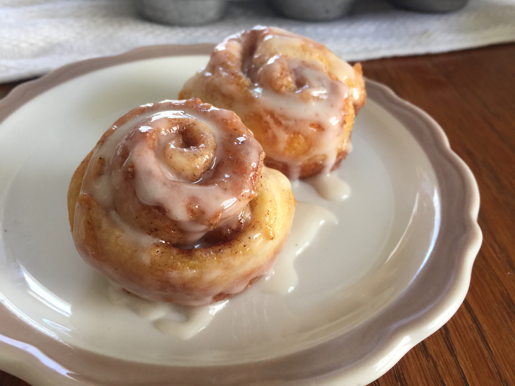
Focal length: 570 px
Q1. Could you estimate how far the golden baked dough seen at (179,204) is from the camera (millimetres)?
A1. 170 mm

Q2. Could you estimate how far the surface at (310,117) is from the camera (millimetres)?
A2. 223 mm

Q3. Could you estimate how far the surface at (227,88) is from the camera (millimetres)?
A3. 227 mm

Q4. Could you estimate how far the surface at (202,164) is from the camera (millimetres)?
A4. 181 mm

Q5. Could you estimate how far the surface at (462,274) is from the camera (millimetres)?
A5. 186 mm

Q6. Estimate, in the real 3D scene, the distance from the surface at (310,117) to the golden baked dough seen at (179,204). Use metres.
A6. 0.076 m

